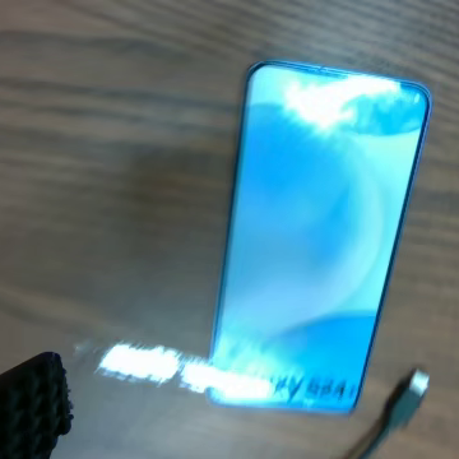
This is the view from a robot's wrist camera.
How far forward must the end effector still travel before its fingertips draw even with the phone at (333, 121)? -> Approx. 9.9 centimetres
Does the phone at (333, 121) sit on the left-hand side of the gripper in this picture? (Y/N) -> N
How far should the fingers shift up or down, in the wrist frame, to be in line with the phone at (333, 121)? -> 3.8 centimetres up
